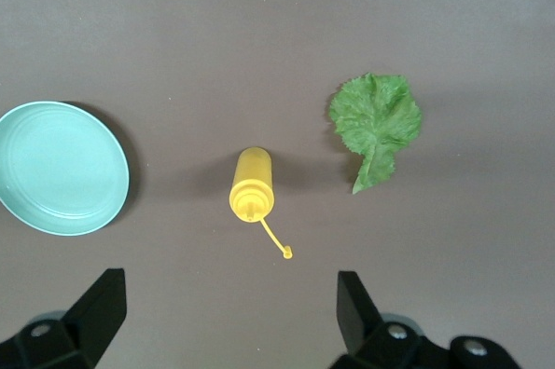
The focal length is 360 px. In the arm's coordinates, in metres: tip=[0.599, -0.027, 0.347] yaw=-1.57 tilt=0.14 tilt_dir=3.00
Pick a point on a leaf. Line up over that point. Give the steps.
Leaf: at (375, 114)
Spot straight below the gripper: (253, 127)
Offset right in the image ~ 0.163 m
Offset up in the image ~ 0.020 m
Image right, in the arm's axes = (cos(yaw), sin(yaw)) = (cos(-1.57), sin(-1.57)) = (0.001, -1.000)
Image up, in the arm's axes = (-sin(yaw), cos(yaw)) = (1.000, 0.001)
Move = offset right * image right + offset up * image up = 0.163 * (0.001, -1.000) + 0.020 * (1.000, 0.001) = (0.020, -0.163) m
Goal = tip + move = (0.599, -0.027) + (0.020, -0.163) = (0.619, -0.190) m
Length of the move = sqrt(0.020**2 + (-0.163)**2) = 0.164 m
Already lined up (within 0.02 m)? 0.164 >= 0.02, so no
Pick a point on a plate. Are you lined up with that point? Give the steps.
Plate: at (56, 164)
Spot straight below the gripper: (253, 127)
Offset right in the image ~ -0.283 m
Offset up in the image ~ -0.050 m
Image right, in the arm's axes = (cos(yaw), sin(yaw)) = (cos(-1.57), sin(-1.57)) = (0.001, -1.000)
Image up, in the arm's axes = (-sin(yaw), cos(yaw)) = (1.000, 0.001)
Move = offset right * image right + offset up * image up = -0.283 * (0.001, -1.000) + (-0.050) * (1.000, 0.001) = (-0.050, 0.283) m
Goal = tip + move = (0.599, -0.027) + (-0.050, 0.283) = (0.549, 0.256) m
Length of the move = sqrt((-0.050)**2 + 0.283**2) = 0.287 m
Lined up (within 0.02 m)? 0.287 >= 0.02, so no
